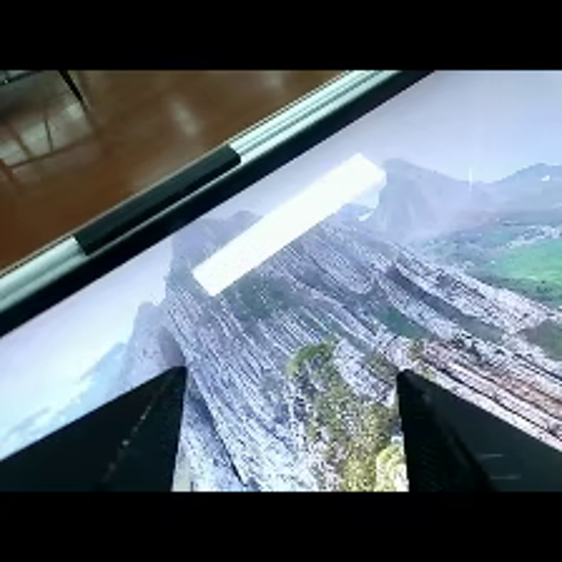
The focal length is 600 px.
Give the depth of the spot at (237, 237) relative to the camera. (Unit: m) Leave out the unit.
0.827
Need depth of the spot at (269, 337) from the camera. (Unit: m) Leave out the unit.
0.694
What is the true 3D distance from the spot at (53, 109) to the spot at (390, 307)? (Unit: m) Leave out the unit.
2.122
